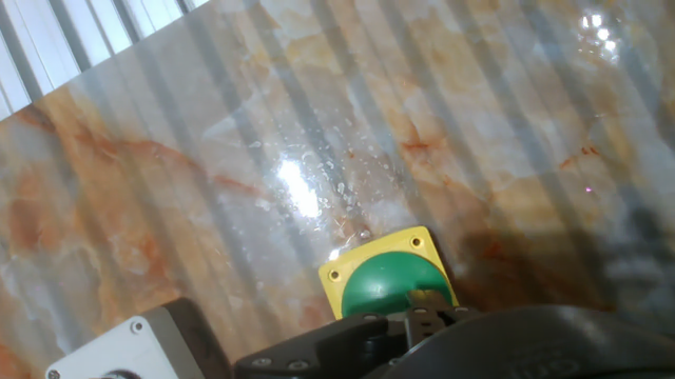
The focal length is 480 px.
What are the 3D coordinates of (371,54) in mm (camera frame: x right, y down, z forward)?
(21, -102, 354)

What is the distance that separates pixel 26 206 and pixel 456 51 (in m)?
0.34

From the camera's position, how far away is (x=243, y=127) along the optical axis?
357 mm

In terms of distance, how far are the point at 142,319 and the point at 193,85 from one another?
0.571 ft

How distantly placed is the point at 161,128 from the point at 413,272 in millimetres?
222

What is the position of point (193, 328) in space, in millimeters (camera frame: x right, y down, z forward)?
(-106, 97, 336)

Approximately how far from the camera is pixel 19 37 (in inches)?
14.64

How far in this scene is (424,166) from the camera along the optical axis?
0.35 m

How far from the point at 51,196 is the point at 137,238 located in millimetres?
75

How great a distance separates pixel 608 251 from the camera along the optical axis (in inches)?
13.27

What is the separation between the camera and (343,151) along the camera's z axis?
352 mm

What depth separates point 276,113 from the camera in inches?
14.03

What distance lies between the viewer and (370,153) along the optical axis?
1.151 feet

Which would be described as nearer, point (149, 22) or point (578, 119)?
point (578, 119)

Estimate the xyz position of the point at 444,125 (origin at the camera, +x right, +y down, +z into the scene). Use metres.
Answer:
(0.073, -0.048, 0.348)

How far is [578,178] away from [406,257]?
0.528 feet

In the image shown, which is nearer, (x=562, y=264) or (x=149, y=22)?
(x=562, y=264)

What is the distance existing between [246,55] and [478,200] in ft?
0.67

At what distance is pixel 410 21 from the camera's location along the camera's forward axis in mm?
354

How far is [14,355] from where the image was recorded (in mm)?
357
